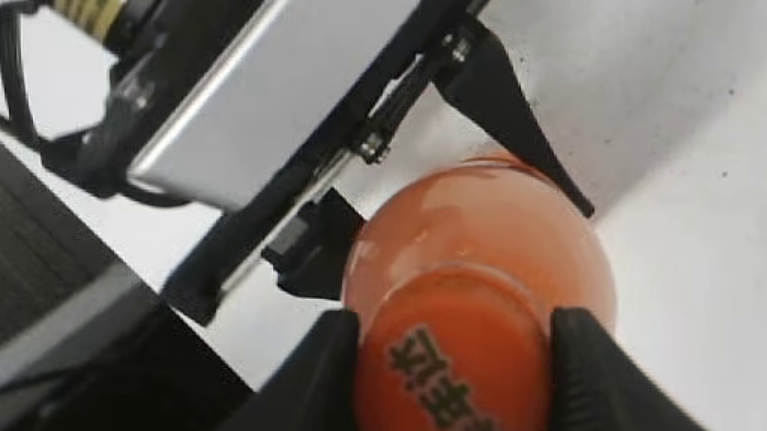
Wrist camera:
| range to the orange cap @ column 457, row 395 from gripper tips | 1.7 cm |
